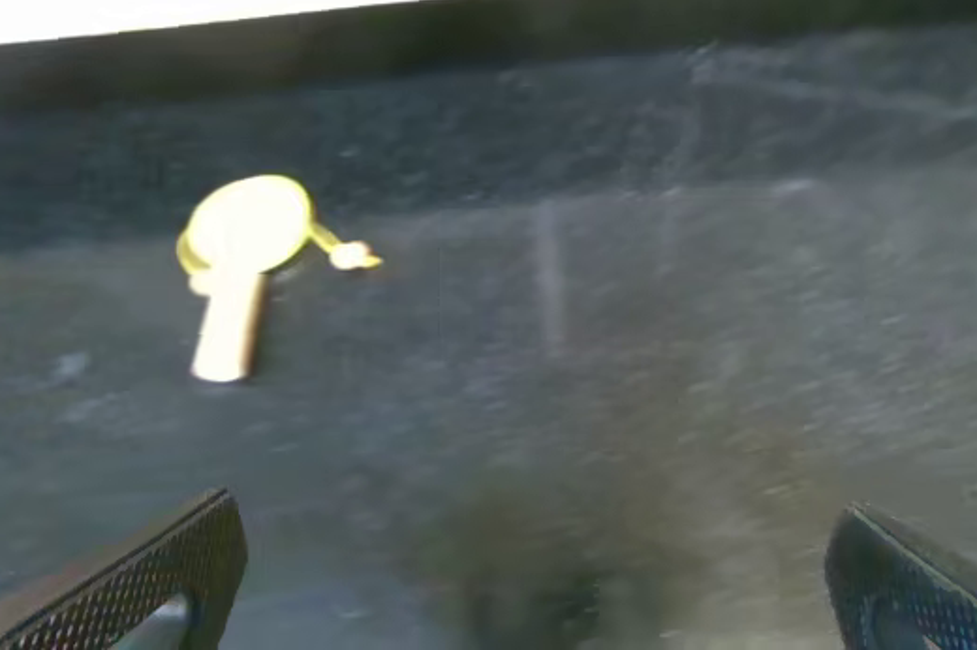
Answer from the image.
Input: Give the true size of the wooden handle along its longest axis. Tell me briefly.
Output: I make the wooden handle about 4.6 centimetres.
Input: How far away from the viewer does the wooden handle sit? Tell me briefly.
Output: I'd estimate 26.1 centimetres.
